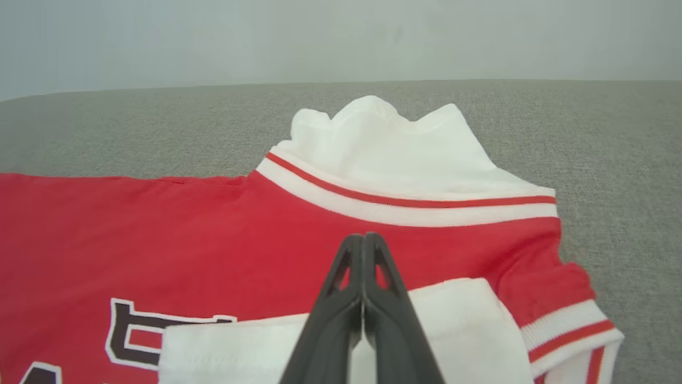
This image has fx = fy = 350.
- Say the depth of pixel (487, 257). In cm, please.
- ~13.8 cm
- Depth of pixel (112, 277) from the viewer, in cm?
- ~17.8 cm
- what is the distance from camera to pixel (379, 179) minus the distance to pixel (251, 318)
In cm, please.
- ~4.1 cm
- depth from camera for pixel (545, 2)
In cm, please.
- ~40.4 cm
